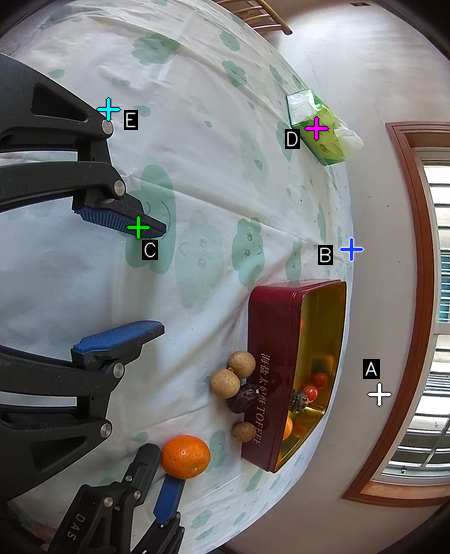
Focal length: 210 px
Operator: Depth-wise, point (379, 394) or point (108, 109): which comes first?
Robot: point (108, 109)
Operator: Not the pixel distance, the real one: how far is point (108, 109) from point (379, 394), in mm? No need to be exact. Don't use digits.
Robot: eight hundred sixty-seven millimetres
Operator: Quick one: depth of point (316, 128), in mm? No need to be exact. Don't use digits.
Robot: two hundred forty-seven millimetres
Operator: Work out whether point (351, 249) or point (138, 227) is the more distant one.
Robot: point (351, 249)
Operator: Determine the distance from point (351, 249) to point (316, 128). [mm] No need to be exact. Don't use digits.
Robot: three hundred forty-eight millimetres
